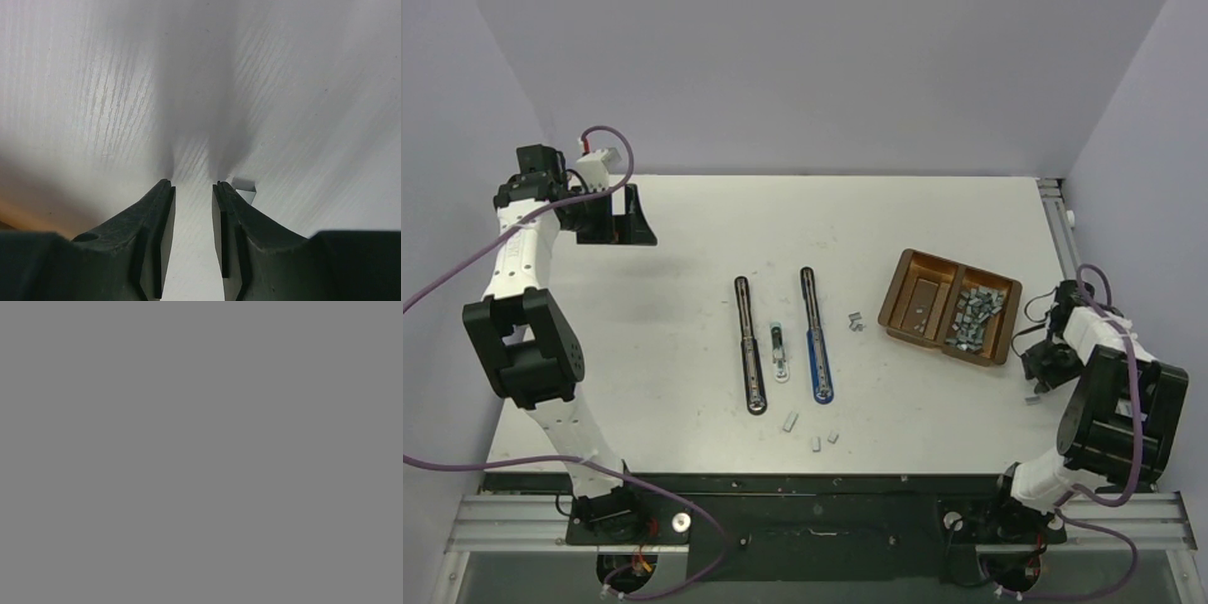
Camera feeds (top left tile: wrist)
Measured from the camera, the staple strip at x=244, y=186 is 15.9 cm away.
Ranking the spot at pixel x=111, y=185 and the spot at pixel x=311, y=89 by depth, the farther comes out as the spot at pixel x=111, y=185.
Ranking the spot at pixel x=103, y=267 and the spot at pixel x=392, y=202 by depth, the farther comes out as the spot at pixel x=392, y=202.
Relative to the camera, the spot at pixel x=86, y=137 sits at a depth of 13.8 cm.
